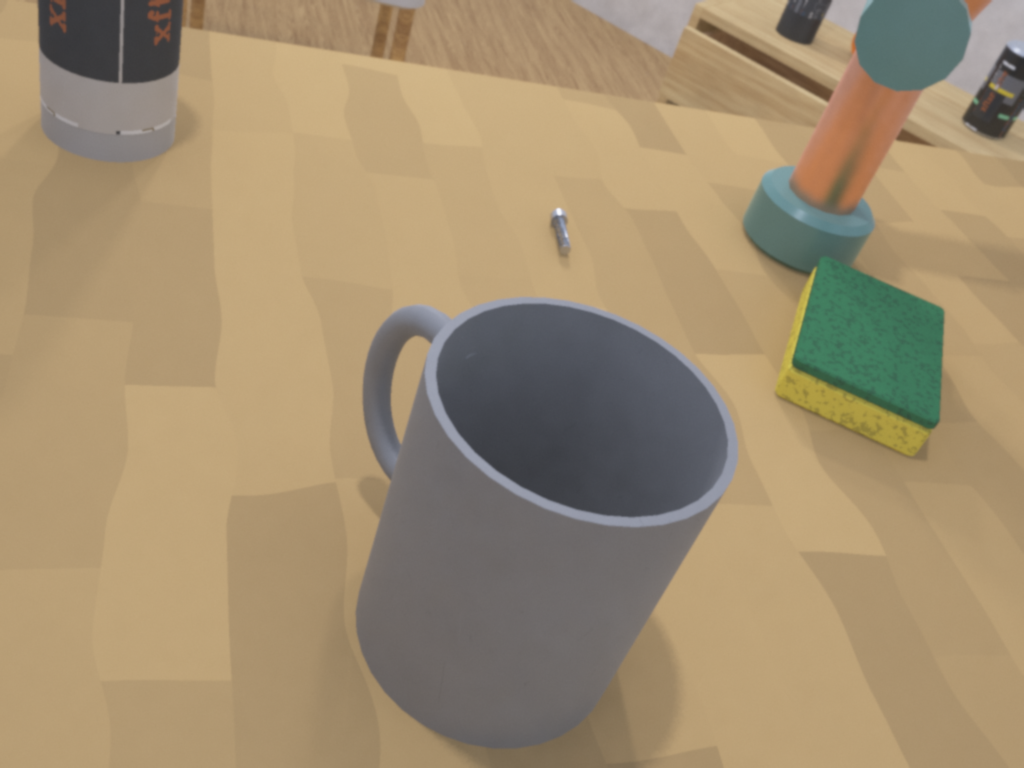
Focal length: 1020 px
The sponge @ (865, 357) is less than 1000 millimeters from camera, true? Write 1 for yes and 0 for no.
1
Distance to the bolt @ (561, 229) exceeds distance to the mug @ (504, 563) by how much?
Approx. 279 millimeters
Find the depth of the spot at pixel (937, 202).
Approx. 719 millimeters
